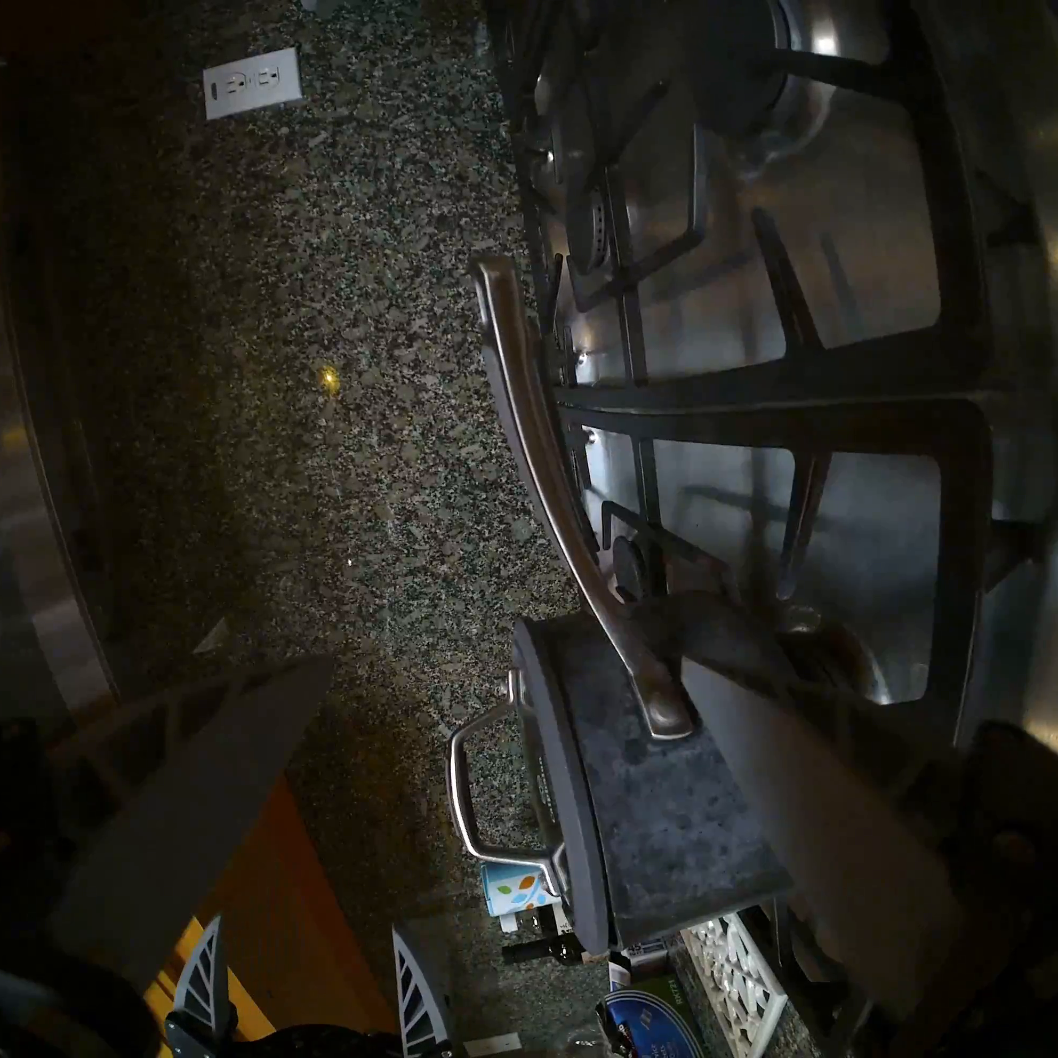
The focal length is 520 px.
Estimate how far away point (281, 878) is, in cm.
59.6
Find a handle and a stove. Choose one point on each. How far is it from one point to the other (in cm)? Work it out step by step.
Handle: at (497, 284), depth ≈ 13.8 cm
Stove: at (843, 343), depth ≈ 14.7 cm
Offset in the image plane ≈ 10.6 cm
Depth offset = 14.7 - 13.8 = 0.9 cm
Straight-line distance = sqrt(offset in the image plane^2 + depth offset^2) = sqrt(10.6^2 + 0.9^2) = 10.6 cm
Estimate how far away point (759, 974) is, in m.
0.281
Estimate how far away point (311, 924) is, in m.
0.627
